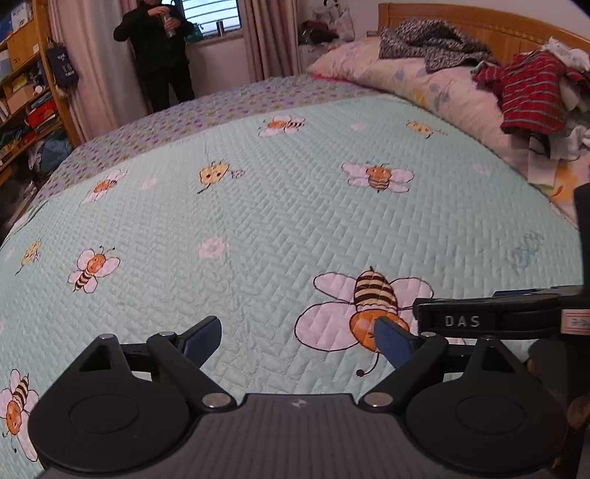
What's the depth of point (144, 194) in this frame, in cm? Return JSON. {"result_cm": 57.8}
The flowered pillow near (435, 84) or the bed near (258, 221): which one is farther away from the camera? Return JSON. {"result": "flowered pillow"}
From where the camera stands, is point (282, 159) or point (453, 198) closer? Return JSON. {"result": "point (453, 198)"}
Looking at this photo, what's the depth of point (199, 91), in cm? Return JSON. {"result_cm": 205.1}
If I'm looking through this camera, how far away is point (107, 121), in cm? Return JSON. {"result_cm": 169.4}
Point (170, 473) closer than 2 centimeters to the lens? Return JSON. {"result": false}
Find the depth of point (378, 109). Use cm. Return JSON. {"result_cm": 82.6}
